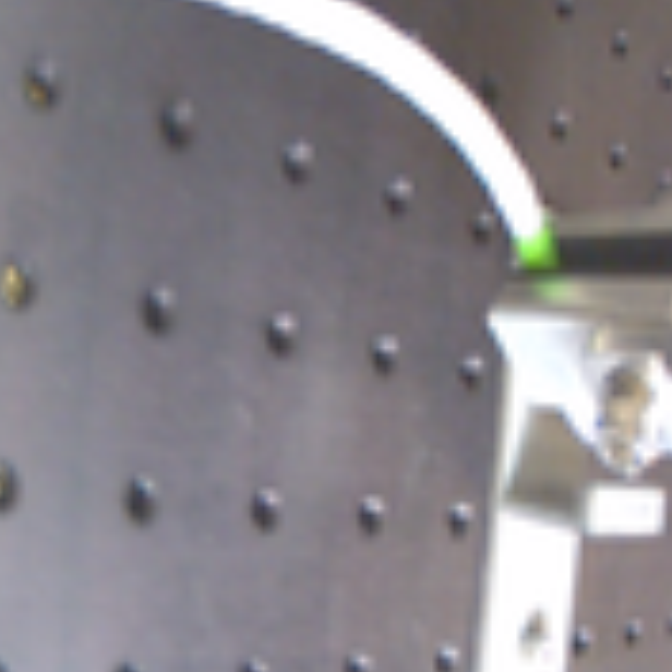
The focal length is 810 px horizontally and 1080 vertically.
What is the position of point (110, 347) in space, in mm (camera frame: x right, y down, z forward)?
(-37, 1, 130)

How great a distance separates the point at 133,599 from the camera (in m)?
0.132

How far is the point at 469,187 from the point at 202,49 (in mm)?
65

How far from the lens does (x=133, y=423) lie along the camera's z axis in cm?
13.2

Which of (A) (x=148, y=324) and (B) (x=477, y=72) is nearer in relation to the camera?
(A) (x=148, y=324)

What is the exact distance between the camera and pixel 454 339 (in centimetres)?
17.2

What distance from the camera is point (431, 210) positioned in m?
0.169

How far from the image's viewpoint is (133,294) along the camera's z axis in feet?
0.433

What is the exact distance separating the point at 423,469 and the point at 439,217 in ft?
0.131

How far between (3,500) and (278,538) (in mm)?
50

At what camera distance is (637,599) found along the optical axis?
213mm

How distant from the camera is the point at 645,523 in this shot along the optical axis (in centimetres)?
16.8

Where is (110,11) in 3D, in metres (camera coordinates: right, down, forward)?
(-0.038, -0.041, 0.129)

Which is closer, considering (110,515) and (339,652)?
(110,515)

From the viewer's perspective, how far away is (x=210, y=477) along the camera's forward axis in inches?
5.51

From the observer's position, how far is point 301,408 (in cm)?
15.1

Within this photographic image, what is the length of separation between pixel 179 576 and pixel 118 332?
0.109ft

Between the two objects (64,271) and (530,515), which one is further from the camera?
(530,515)

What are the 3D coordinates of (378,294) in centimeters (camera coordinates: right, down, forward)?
(0.8, -0.6, 16.1)

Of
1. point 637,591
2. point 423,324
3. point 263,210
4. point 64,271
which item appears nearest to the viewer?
point 64,271

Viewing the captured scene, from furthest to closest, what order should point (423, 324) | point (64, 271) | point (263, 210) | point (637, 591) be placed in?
point (637, 591) → point (423, 324) → point (263, 210) → point (64, 271)

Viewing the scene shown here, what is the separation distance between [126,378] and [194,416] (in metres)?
0.014

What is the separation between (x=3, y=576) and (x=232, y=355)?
0.049 meters
